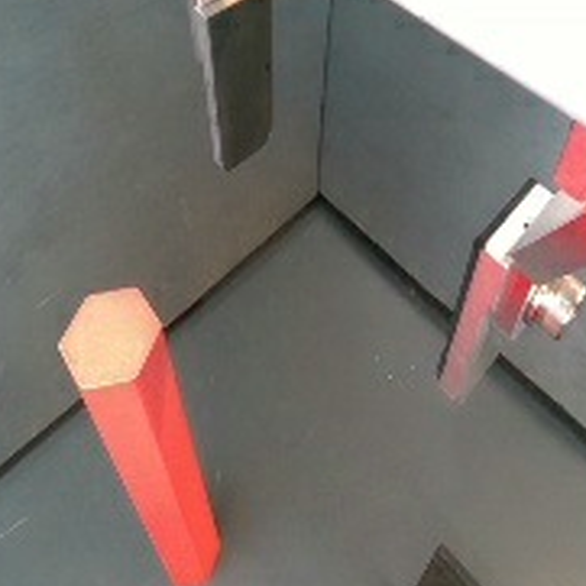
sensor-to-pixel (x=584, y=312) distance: 0.303 m.
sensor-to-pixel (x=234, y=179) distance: 0.375 m.
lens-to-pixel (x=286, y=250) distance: 0.393 m.
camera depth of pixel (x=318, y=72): 0.411 m.
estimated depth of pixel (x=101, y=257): 0.330 m.
